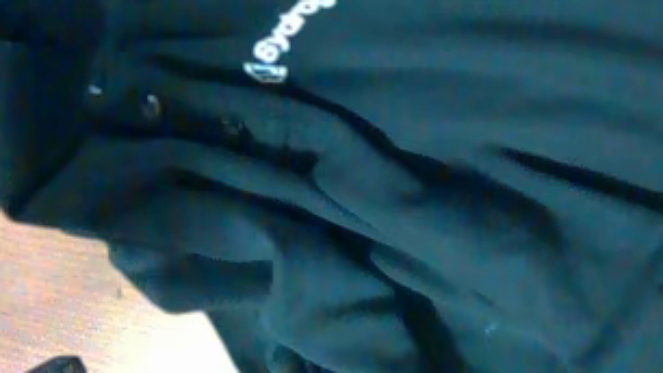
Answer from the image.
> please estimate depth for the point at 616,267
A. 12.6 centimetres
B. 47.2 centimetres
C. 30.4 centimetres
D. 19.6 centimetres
C
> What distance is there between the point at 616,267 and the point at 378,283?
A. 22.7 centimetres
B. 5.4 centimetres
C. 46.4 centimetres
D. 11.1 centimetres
D
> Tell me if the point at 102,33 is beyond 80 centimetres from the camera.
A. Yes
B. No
B
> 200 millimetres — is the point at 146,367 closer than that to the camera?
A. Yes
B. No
B
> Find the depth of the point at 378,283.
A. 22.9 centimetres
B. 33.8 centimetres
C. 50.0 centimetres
B
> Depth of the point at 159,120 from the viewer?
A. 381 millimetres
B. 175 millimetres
A
